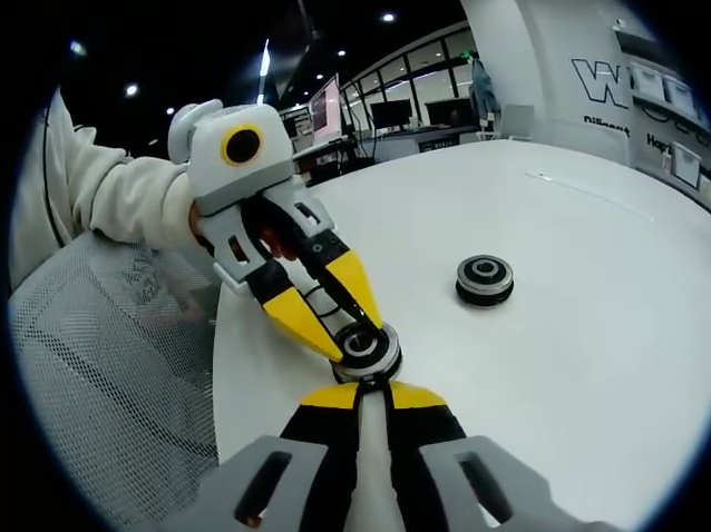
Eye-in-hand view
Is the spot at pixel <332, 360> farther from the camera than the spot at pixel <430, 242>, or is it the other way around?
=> spot at pixel <430, 242>
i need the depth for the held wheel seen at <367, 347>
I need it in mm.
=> 123
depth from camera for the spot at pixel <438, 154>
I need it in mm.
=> 687
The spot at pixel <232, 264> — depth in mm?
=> 130
